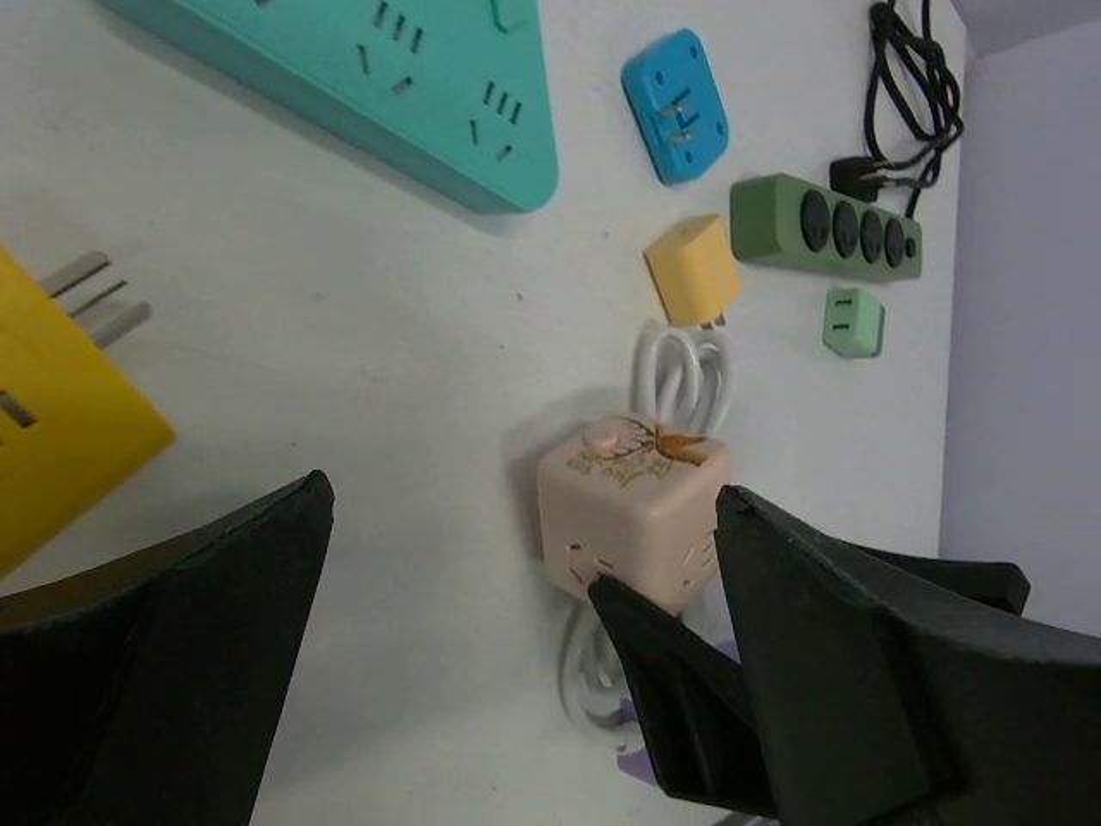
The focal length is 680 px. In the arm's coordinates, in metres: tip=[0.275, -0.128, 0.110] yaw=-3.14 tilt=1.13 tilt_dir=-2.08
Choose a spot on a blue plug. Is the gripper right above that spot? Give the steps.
Blue plug: pixel (671, 86)
Going straight down, the gripper lands at: (312, 474)
Error right in the image: about 0.164 m
Error up in the image: about 0.183 m
Image right, in the arm's axes = (cos(yaw), sin(yaw)) = (cos(-3.14), sin(-3.14)) = (-1.000, -0.002)
Image up, in the arm's axes = (-sin(yaw), cos(yaw)) = (0.002, -1.000)
Move = error right * image right + error up * image up = 0.164 * (-1.000, -0.002) + 0.183 * (0.002, -1.000) = (-0.164, -0.183) m
New position = tip + move = (0.275, -0.128) + (-0.164, -0.183) = (0.111, -0.311) m
Length of the move = sqrt((-0.164)^2 + (-0.183)^2) = 0.246 m
Lined up (within 0.02 m)? 0.246 >= 0.02, so no
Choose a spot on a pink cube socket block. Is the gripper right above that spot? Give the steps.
Pink cube socket block: pixel (628, 489)
Going straight down, the gripper lands at: (312, 474)
Error right in the image: about 0.080 m
Error up in the image: about -0.004 m
Image right, in the arm's axes = (cos(yaw), sin(yaw)) = (cos(-3.14), sin(-3.14)) = (-1.000, -0.002)
Image up, in the arm's axes = (-sin(yaw), cos(yaw)) = (0.002, -1.000)
Move = error right * image right + error up * image up = 0.080 * (-1.000, -0.002) + (-0.004) * (0.002, -1.000) = (-0.080, 0.004) m
New position = tip + move = (0.275, -0.128) + (-0.080, 0.004) = (0.195, -0.124) m
Length of the move = sqrt((-0.080)^2 + 0.004^2) = 0.080 m
Lined up (within 0.02 m)? 0.080 >= 0.02, so no
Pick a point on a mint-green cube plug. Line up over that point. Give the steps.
Mint-green cube plug: pixel (854, 326)
Going straight down, the gripper lands at: (312, 474)
Error right in the image: about 0.381 m
Error up in the image: about 0.092 m
Image right, in the arm's axes = (cos(yaw), sin(yaw)) = (cos(-3.14), sin(-3.14)) = (-1.000, -0.002)
Image up, in the arm's axes = (-sin(yaw), cos(yaw)) = (0.002, -1.000)
Move = error right * image right + error up * image up = 0.381 * (-1.000, -0.002) + 0.092 * (0.002, -1.000) = (-0.381, -0.093) m
New position = tip + move = (0.275, -0.128) + (-0.381, -0.093) = (-0.106, -0.221) m
Length of the move = sqrt((-0.381)^2 + (-0.093)^2) = 0.392 m
Already lined up (within 0.02 m)? 0.392 >= 0.02, so no
